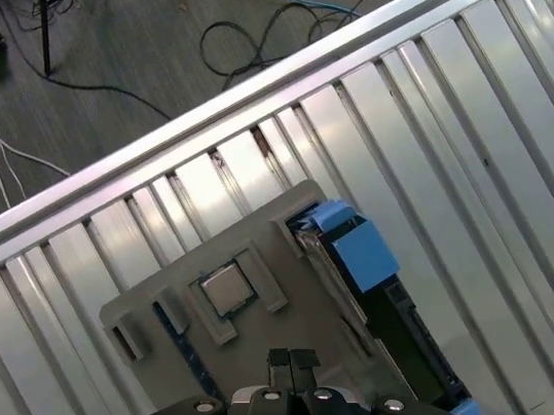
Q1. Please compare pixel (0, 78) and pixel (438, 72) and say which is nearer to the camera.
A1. pixel (438, 72)

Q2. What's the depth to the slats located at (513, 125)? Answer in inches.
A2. about 14.0 in

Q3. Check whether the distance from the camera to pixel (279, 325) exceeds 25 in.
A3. no

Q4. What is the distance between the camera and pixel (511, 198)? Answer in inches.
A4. about 13.9 in

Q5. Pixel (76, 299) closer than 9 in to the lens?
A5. no

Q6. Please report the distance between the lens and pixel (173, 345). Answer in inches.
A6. about 12.7 in

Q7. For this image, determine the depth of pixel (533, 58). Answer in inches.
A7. about 14.1 in

